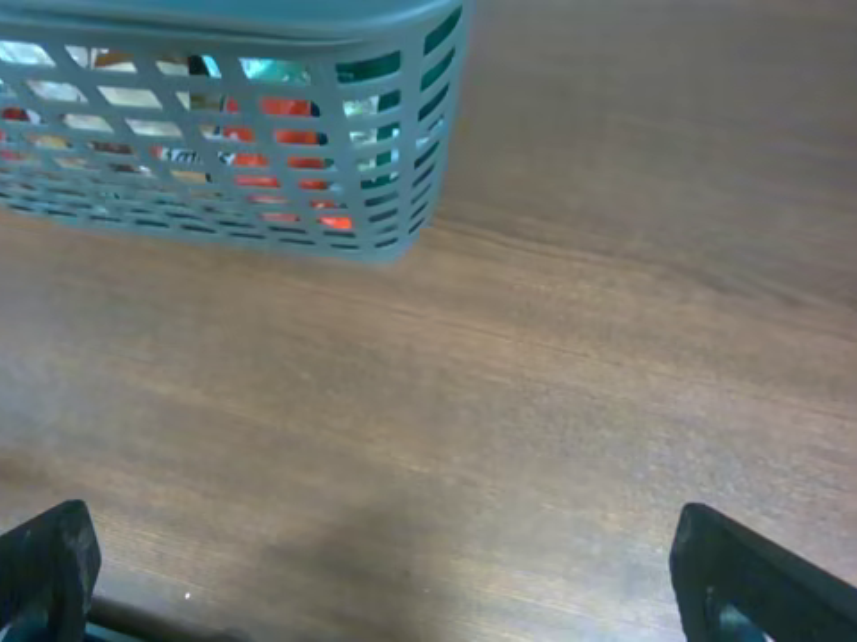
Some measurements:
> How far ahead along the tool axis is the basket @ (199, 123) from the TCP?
Around 0.205 m to go.
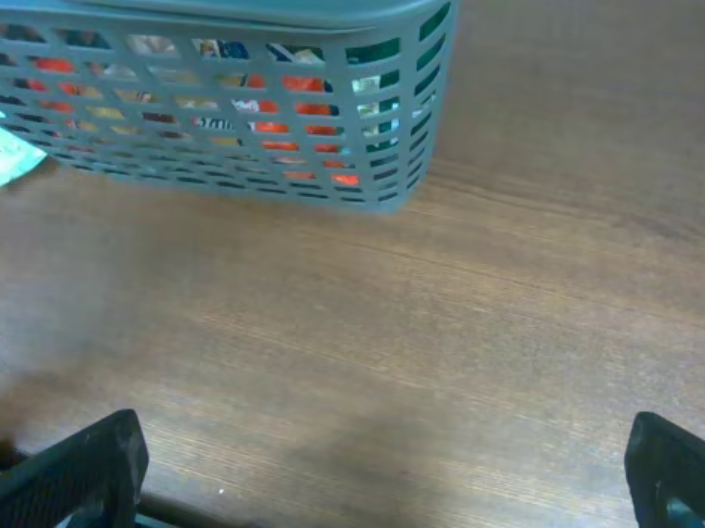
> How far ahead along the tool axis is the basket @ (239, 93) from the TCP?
Around 0.201 m to go.
